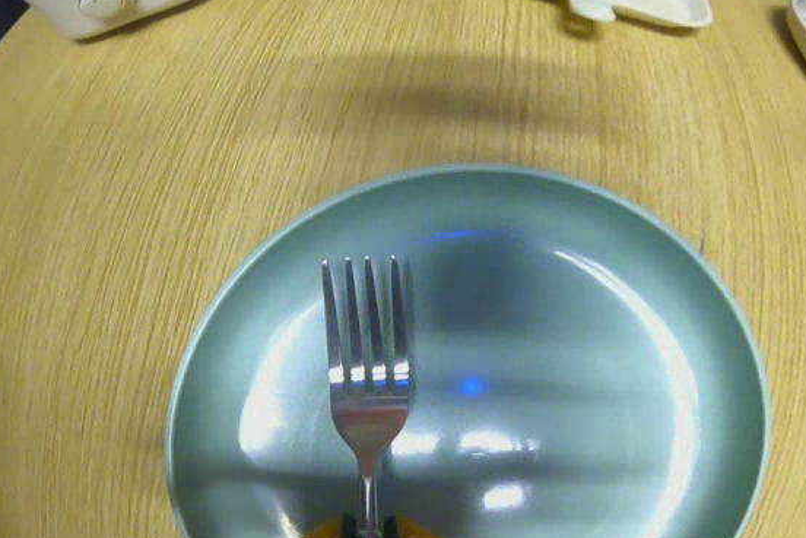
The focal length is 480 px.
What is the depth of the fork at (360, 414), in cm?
16.0
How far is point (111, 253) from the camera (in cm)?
20.7
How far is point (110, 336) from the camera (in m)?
0.201
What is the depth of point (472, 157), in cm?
19.2
